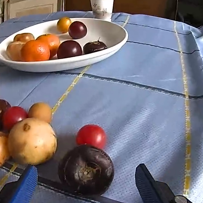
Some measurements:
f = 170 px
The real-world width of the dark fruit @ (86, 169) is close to 4 cm.
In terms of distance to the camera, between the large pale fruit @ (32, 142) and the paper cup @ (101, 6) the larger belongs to the paper cup.
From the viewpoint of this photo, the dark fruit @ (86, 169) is 12 cm away.
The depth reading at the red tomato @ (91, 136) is 15 cm.
